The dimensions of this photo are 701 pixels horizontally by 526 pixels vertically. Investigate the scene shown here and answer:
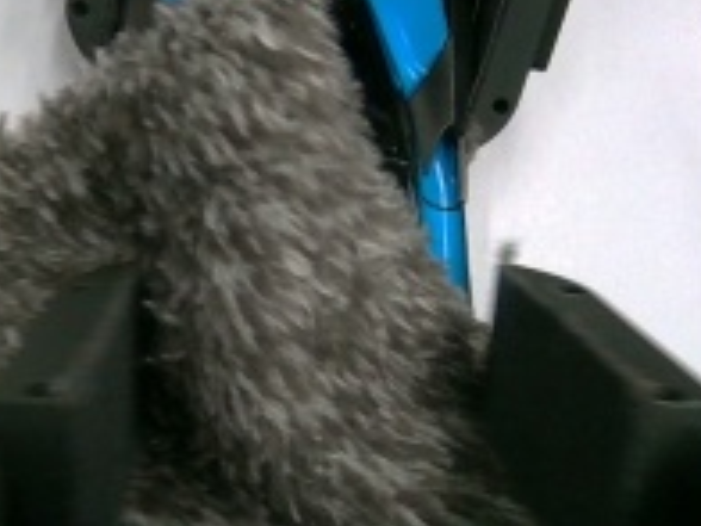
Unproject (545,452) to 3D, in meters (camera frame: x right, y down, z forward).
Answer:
(0.021, 0.020, 0.087)

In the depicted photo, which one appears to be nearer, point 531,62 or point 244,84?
point 244,84

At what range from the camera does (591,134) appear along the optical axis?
0.589ft

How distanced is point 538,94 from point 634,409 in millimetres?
120

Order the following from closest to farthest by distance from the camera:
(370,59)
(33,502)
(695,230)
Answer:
1. (33,502)
2. (370,59)
3. (695,230)

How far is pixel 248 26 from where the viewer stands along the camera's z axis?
0.093m

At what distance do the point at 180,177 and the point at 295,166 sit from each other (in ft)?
0.045

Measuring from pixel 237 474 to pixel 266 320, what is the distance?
18 mm

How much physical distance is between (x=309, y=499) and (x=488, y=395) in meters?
0.027

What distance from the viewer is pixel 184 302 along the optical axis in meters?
0.090

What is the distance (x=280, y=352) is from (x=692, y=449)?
0.042 m

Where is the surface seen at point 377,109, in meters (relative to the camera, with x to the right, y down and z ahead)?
(0.004, -0.028, 0.144)

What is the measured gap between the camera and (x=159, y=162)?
0.091 m

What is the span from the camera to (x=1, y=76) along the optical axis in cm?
15.3

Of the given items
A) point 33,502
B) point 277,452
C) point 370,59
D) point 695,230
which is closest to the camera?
point 33,502

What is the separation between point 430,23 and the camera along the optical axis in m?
0.147

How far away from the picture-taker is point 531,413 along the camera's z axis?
90 mm

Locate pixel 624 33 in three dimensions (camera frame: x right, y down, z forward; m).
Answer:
(0.064, -0.054, 0.194)

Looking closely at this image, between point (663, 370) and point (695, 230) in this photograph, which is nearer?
point (663, 370)

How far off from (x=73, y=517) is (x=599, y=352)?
0.052 meters

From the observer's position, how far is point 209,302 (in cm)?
8.9

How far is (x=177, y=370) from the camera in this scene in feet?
0.298

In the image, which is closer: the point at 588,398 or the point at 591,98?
the point at 588,398
